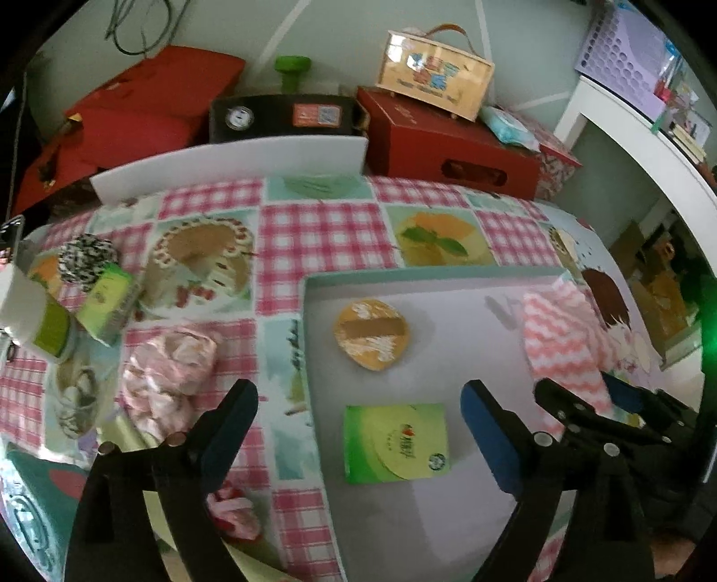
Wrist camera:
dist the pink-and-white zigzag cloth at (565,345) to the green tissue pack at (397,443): 15 centimetres
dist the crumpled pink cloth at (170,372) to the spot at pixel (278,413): 8 centimetres
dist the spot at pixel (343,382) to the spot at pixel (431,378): 6 centimetres
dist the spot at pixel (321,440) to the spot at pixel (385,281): 12 centimetres
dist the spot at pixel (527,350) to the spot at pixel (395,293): 13 centimetres
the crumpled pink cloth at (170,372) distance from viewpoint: 14 centimetres
